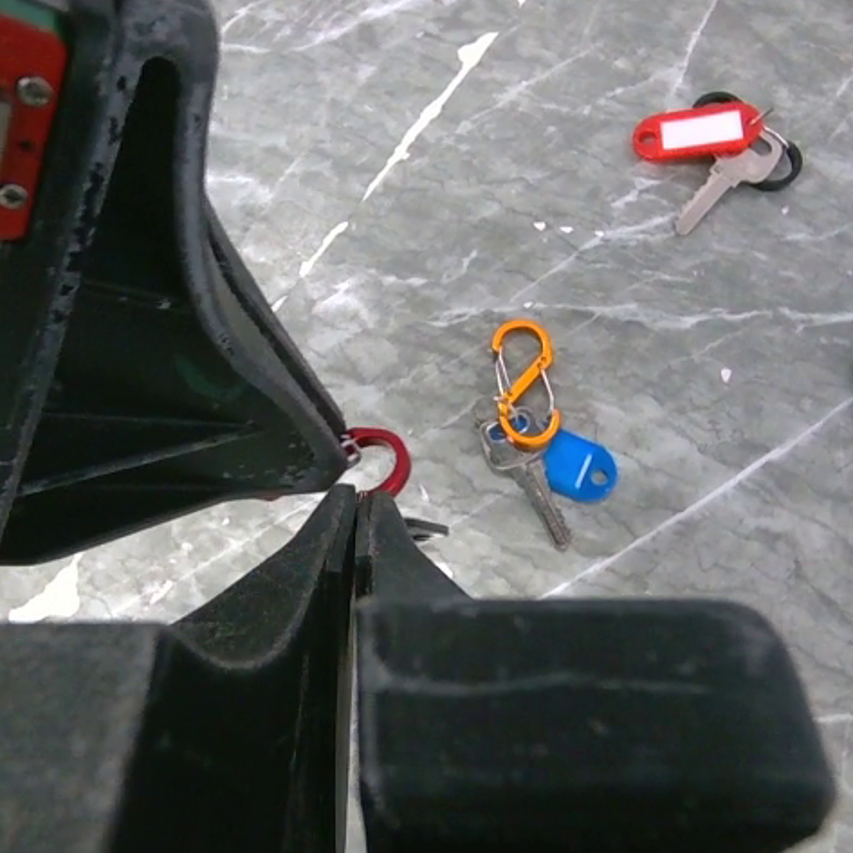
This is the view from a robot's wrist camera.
The blue tag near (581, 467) is where the metal key near (749, 165) has to end up. Which way does it move, left or right?
Answer: left
in this photo, which way does the red key near (718, 128) have to slide to end up at the blue tag: right or left?
Answer: left
Moving the orange carabiner toward the metal key near (749, 165): is that a move to the left or to the right in this view?
Answer: right
